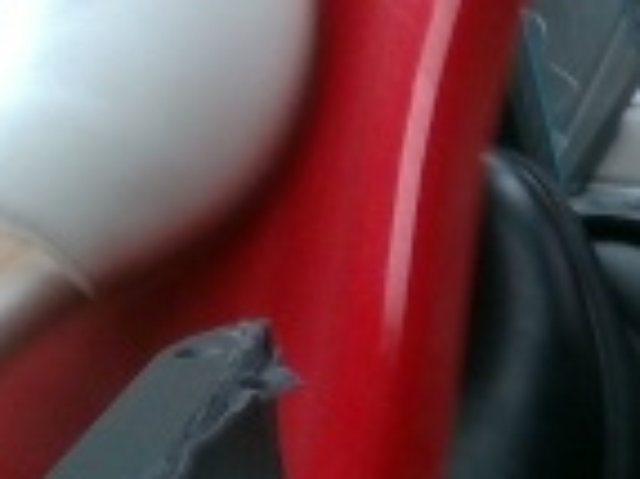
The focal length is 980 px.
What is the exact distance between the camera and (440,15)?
0.151 metres

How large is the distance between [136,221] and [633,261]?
0.224 m

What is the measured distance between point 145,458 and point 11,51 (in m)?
0.082

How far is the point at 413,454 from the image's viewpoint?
0.133 metres

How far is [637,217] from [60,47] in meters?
0.243

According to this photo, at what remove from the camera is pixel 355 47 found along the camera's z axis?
0.161 m

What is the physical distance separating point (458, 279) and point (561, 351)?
166 millimetres

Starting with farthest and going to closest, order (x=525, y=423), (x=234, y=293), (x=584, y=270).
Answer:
(x=584, y=270), (x=525, y=423), (x=234, y=293)

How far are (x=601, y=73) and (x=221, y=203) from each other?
1.851 m

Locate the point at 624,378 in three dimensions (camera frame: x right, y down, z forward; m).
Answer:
(0.098, 0.044, 0.301)

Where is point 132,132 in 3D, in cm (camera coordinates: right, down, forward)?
(-2.5, -1.5, 14.5)

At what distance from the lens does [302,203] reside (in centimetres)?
16.2

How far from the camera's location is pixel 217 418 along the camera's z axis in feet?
0.272

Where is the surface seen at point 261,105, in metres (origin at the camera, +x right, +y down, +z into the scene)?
(-0.008, -0.020, 0.157)

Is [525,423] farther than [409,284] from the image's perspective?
Yes

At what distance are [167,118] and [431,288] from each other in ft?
0.148

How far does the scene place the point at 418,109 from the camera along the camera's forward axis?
0.481 ft

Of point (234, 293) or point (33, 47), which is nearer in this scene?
point (33, 47)

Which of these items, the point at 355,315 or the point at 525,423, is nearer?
the point at 355,315

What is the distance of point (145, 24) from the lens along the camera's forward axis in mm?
146

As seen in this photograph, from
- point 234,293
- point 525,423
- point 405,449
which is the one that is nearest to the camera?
point 405,449

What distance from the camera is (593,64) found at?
6.082ft

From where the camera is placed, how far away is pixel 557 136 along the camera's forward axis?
175.5 centimetres
